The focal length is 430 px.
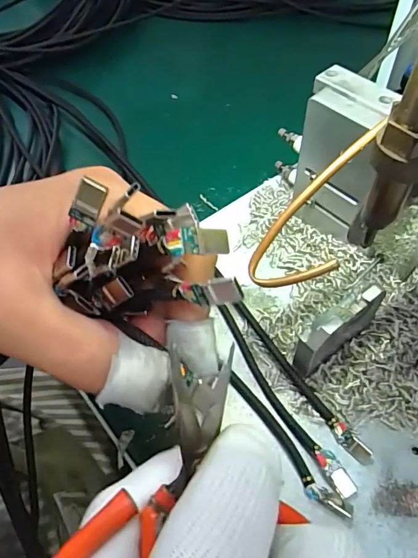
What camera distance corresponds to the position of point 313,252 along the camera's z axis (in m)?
0.269

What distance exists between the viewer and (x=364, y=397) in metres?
0.213

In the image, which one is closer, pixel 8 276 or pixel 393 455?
pixel 8 276

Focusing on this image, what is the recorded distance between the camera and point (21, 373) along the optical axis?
440 millimetres

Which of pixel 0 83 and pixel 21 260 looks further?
pixel 0 83

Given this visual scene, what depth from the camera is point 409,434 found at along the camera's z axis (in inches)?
8.15

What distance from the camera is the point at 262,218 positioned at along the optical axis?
0.289 m

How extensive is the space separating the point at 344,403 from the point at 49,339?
0.149 metres

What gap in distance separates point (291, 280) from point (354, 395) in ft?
0.259

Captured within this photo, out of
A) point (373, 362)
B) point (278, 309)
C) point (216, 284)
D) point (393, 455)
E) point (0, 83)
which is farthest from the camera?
point (0, 83)

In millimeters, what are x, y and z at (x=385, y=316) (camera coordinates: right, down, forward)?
(97, 20, 237)

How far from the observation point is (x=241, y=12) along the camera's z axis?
19.61 inches

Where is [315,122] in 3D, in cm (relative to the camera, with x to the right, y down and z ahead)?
(5.7, -8.3, 22.8)

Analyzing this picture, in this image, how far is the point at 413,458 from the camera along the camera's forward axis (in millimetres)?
201

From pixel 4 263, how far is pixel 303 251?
7.34 inches

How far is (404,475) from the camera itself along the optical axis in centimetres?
19.7

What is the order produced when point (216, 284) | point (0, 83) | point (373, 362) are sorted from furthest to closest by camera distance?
point (0, 83), point (373, 362), point (216, 284)

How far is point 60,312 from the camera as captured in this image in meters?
0.131

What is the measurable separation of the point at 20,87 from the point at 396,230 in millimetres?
381

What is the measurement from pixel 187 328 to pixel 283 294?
5.07 inches

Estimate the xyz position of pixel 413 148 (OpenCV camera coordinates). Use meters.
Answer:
(0.056, -0.036, 0.119)

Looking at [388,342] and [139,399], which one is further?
[388,342]

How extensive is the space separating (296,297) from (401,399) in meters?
0.077
